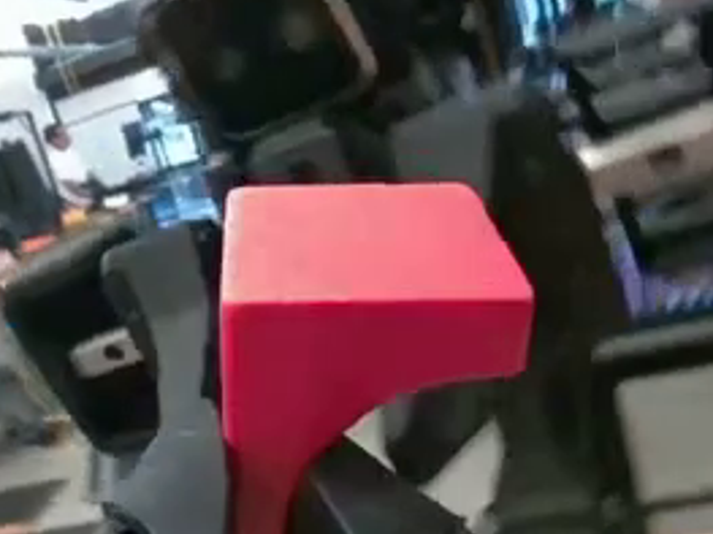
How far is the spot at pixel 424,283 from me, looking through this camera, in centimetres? 9.5cm
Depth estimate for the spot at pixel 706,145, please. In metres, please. 0.191m
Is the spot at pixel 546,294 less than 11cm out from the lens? nope
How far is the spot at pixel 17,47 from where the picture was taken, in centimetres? 464.6cm
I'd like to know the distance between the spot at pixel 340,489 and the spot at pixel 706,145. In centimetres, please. 13.6cm
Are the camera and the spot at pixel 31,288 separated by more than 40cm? nope
